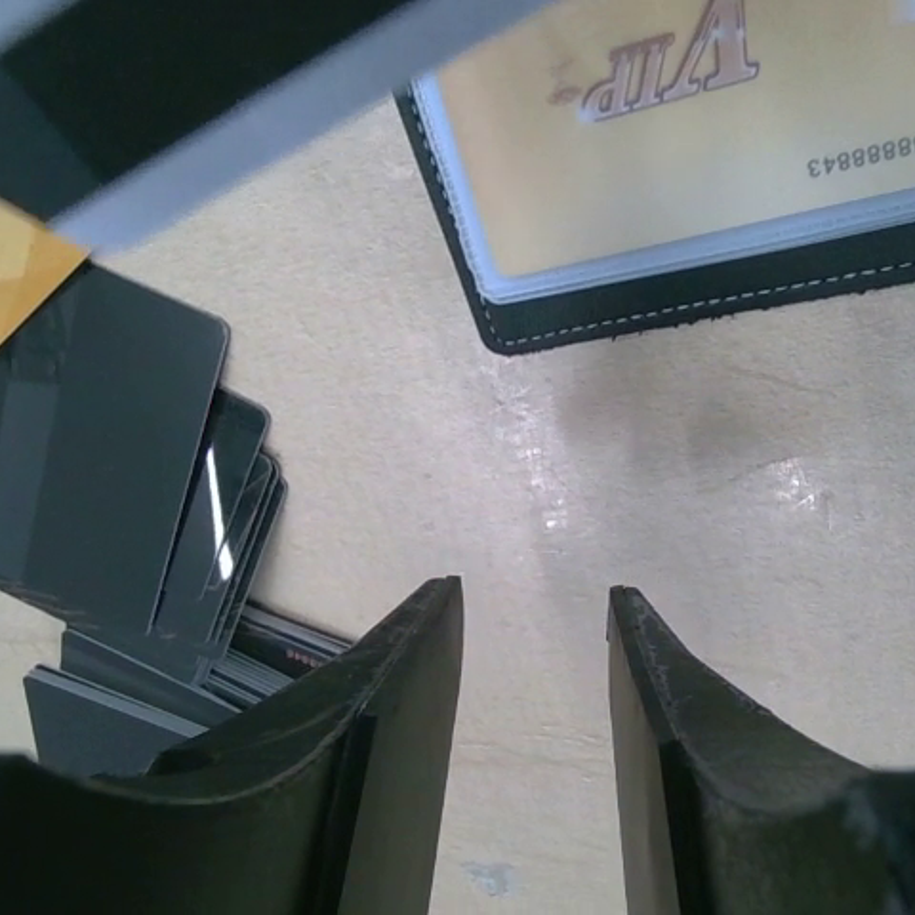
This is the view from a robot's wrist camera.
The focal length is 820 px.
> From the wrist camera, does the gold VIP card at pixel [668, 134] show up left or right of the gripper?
Right
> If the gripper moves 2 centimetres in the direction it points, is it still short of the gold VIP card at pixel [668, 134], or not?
Yes
